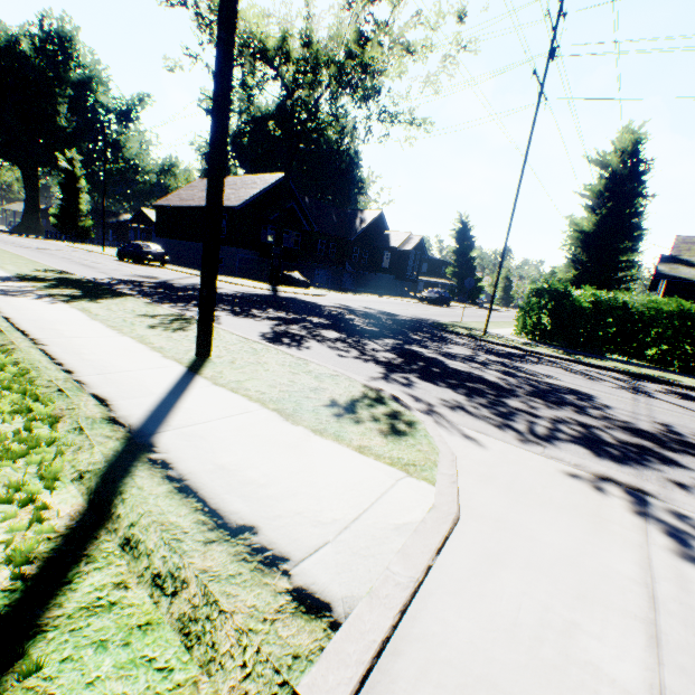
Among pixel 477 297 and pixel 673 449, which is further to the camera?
pixel 477 297

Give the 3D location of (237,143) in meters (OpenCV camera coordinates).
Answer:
(-17.11, -31.81, 56.32)

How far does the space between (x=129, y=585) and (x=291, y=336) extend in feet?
22.6

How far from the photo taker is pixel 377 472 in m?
2.82

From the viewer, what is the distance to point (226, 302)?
12645 mm

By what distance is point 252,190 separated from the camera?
33.6m

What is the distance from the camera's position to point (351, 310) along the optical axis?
662 inches

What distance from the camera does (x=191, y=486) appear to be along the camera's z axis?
2314 millimetres

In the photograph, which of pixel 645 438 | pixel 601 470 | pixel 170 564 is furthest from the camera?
pixel 645 438

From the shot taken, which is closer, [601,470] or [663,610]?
[663,610]

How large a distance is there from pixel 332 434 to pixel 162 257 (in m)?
29.1

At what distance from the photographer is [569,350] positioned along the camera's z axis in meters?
13.5

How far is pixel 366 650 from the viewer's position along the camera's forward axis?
4.82 ft

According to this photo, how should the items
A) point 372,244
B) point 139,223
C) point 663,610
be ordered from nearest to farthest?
point 663,610
point 372,244
point 139,223

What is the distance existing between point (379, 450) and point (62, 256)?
27.3m

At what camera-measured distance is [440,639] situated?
162 centimetres

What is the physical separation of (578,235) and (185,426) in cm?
2098

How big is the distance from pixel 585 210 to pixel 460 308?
1997cm

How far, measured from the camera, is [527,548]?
226 cm

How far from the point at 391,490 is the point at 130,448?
6.36 feet

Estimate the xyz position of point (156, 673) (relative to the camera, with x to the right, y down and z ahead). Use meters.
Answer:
(-0.73, 1.24, 1.35)

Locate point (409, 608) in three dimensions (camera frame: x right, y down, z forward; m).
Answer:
(0.30, 1.29, 1.76)

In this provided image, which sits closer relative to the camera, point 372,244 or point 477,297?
point 372,244
